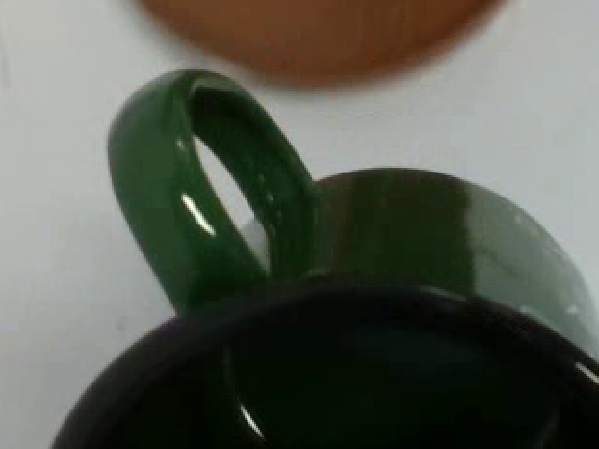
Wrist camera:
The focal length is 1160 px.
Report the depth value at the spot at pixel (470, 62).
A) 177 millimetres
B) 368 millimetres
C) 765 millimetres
B
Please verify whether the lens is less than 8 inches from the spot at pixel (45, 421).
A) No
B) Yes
A
